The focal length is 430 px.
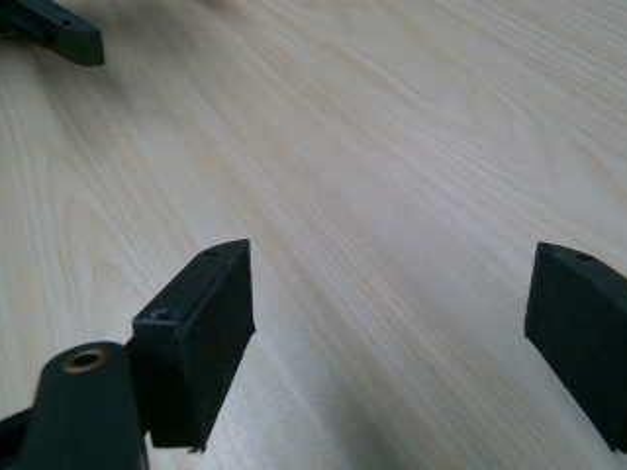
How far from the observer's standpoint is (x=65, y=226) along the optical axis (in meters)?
0.191

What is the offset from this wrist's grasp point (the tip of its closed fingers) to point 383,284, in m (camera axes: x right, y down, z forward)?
(0.007, 0.009, 0.038)

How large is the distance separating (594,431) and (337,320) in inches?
3.23

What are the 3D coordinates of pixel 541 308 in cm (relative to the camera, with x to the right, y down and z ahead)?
(5.1, 1.6, 9.1)

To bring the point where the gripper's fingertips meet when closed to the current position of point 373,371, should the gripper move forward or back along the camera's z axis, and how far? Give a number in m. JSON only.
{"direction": "forward", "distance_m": 0.023}

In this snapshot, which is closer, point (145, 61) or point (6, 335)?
point (6, 335)

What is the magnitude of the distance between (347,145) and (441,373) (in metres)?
0.105

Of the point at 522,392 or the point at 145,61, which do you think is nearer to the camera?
the point at 522,392

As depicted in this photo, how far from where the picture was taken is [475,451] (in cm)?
11.6

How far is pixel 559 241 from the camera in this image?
0.146 metres

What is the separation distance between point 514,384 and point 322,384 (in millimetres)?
59

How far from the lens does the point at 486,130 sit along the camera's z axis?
0.180m

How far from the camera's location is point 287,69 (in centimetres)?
22.6

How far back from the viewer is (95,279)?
0.173m

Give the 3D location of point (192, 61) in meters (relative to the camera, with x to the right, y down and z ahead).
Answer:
(-0.067, -0.097, 0.244)

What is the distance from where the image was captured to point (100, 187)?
20.1 centimetres

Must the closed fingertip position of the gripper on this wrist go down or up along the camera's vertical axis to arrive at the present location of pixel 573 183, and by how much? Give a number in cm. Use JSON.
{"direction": "up", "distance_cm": 2.9}

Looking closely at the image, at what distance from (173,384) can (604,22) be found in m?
0.256

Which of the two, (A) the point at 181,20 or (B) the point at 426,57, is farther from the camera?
(A) the point at 181,20

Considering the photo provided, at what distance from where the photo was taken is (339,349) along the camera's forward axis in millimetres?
140

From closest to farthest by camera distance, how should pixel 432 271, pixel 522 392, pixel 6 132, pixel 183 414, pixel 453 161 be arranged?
pixel 183 414 < pixel 522 392 < pixel 432 271 < pixel 453 161 < pixel 6 132

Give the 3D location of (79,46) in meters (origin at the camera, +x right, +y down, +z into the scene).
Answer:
(-0.103, -0.084, 0.196)

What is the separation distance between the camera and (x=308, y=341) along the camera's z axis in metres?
0.143

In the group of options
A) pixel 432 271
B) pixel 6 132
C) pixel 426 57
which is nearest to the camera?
pixel 432 271

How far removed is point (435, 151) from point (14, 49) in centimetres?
27.3

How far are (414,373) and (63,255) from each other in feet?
0.486

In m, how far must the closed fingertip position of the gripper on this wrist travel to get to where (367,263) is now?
0.044
